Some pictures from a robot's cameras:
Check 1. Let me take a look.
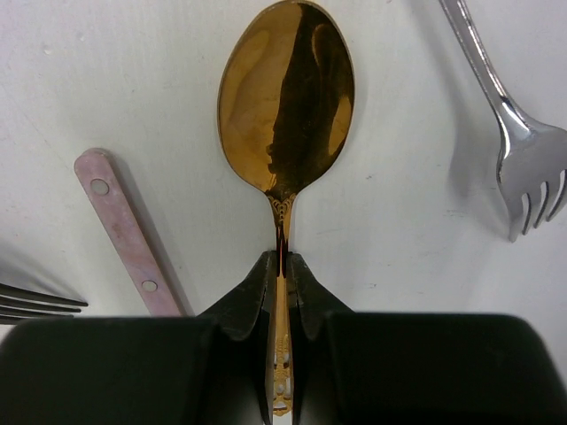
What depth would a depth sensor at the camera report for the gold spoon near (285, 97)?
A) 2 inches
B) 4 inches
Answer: B) 4 inches
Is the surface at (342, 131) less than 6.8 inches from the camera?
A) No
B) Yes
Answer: B) Yes
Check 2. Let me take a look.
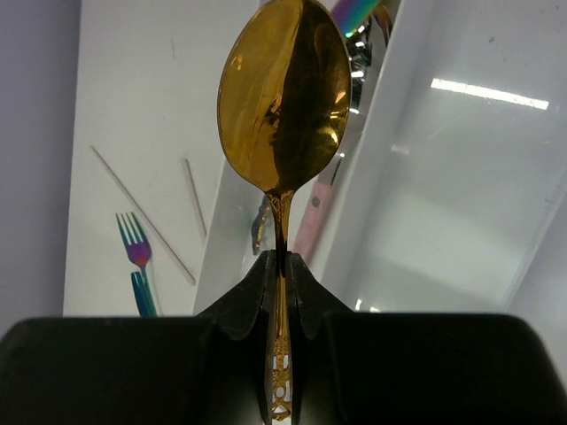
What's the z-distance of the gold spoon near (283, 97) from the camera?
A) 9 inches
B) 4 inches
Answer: B) 4 inches
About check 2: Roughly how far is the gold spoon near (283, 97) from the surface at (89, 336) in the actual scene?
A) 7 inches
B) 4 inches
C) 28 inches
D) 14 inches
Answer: B) 4 inches
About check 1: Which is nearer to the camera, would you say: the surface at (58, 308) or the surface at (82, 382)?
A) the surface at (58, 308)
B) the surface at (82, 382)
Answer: B) the surface at (82, 382)
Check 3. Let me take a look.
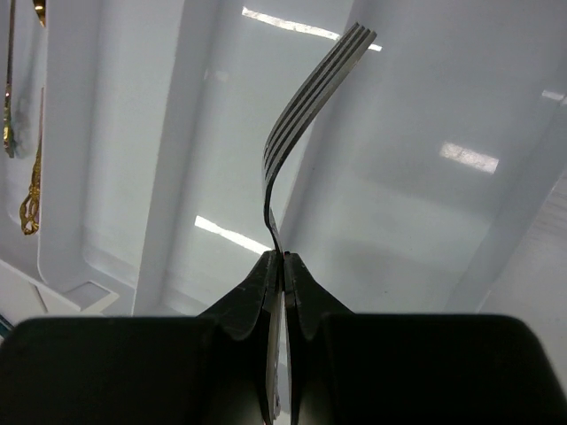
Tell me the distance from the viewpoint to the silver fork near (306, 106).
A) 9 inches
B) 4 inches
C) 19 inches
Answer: B) 4 inches
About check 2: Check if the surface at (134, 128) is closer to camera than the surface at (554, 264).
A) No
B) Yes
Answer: A) No
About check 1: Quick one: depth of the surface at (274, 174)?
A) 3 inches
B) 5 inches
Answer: B) 5 inches
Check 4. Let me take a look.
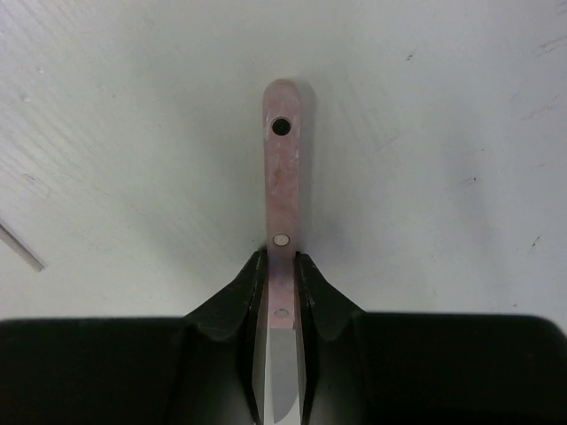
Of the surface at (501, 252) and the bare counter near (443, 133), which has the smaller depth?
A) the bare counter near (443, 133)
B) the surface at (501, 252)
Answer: A) the bare counter near (443, 133)
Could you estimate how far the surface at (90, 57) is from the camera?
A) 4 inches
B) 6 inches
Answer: A) 4 inches
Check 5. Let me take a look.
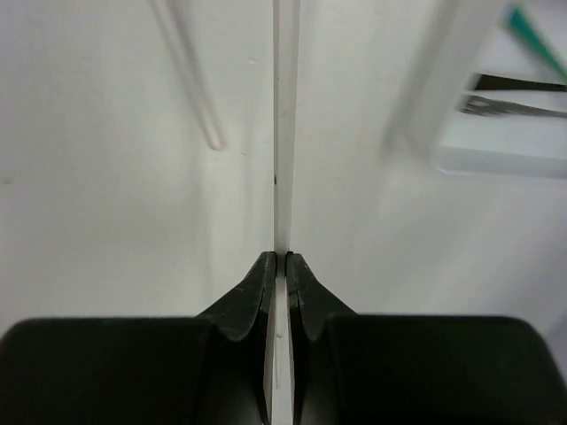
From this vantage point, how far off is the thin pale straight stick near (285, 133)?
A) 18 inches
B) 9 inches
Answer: B) 9 inches
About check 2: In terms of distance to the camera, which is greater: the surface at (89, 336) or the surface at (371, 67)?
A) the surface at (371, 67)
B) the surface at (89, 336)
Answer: A) the surface at (371, 67)
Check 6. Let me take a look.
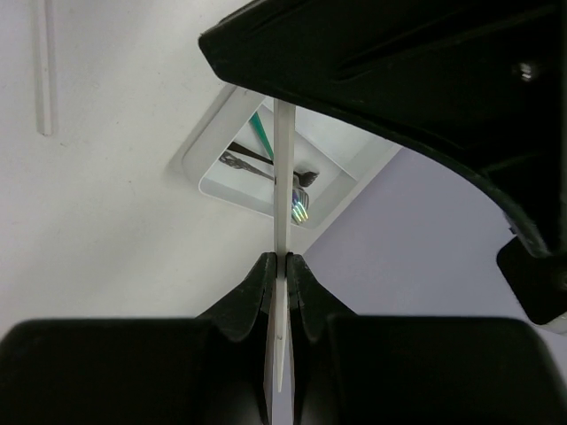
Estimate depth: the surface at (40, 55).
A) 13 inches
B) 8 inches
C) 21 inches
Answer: B) 8 inches
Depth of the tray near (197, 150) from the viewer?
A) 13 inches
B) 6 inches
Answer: A) 13 inches
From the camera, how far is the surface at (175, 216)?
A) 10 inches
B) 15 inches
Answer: B) 15 inches
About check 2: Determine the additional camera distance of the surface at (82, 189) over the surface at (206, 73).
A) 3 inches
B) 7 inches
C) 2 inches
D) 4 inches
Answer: B) 7 inches
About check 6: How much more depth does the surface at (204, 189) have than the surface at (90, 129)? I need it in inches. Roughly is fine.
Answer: 4 inches
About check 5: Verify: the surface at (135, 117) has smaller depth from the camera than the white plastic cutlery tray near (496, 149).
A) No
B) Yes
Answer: B) Yes
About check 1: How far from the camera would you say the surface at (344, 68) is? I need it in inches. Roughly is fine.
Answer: 4 inches
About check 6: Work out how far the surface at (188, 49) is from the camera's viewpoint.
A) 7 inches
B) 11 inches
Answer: B) 11 inches
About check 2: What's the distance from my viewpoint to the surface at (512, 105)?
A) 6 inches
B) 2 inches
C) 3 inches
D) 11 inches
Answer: A) 6 inches
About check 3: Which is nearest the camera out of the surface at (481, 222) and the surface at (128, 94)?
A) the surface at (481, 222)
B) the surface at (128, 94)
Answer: A) the surface at (481, 222)
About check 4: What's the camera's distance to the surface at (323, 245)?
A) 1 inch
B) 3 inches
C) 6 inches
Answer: C) 6 inches
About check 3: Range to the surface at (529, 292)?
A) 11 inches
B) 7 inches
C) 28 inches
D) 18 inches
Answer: B) 7 inches
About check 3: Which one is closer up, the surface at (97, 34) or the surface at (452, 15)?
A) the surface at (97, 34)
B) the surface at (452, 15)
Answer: B) the surface at (452, 15)
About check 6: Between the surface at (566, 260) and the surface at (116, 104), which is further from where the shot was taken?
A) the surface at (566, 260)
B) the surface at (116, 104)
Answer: B) the surface at (116, 104)
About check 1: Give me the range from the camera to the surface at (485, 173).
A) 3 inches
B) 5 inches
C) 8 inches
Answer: B) 5 inches
